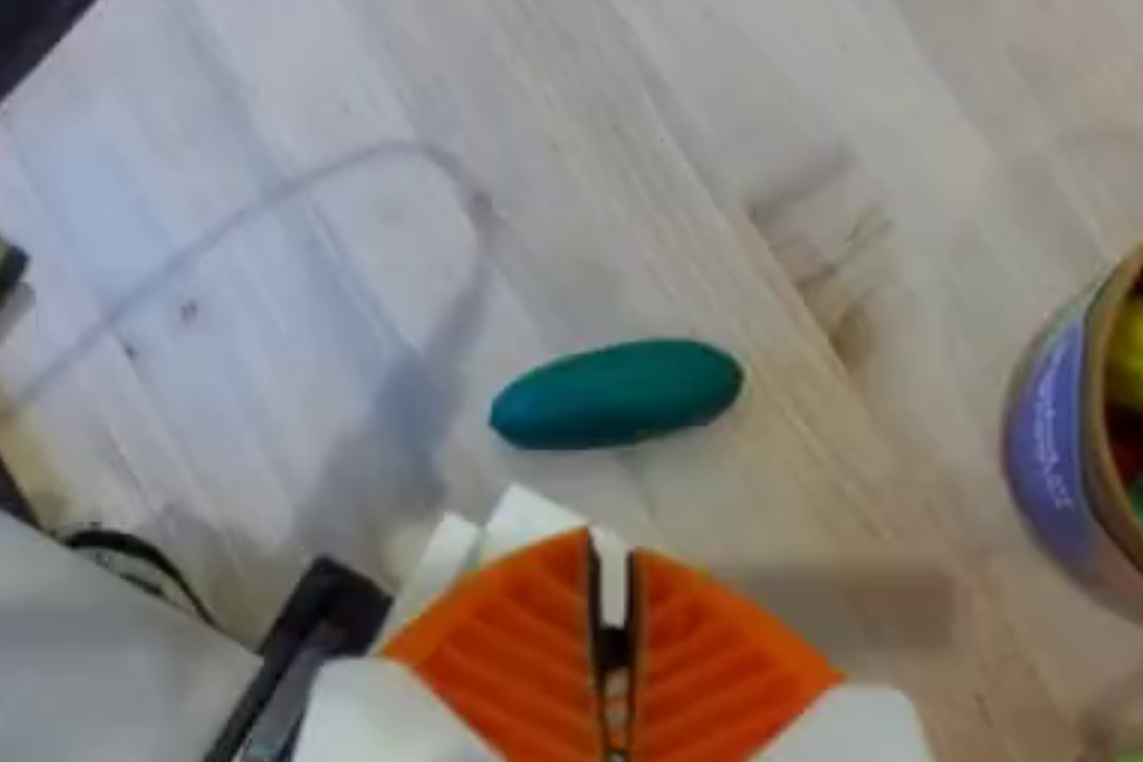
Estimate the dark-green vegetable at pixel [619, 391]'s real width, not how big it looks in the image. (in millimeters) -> 36 mm
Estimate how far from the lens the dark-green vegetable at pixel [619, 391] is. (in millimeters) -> 379 mm
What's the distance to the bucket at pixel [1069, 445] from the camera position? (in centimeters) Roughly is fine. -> 33 cm
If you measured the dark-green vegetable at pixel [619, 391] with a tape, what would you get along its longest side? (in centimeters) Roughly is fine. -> 9 cm
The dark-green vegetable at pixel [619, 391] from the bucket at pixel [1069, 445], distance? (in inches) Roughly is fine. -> 6 in
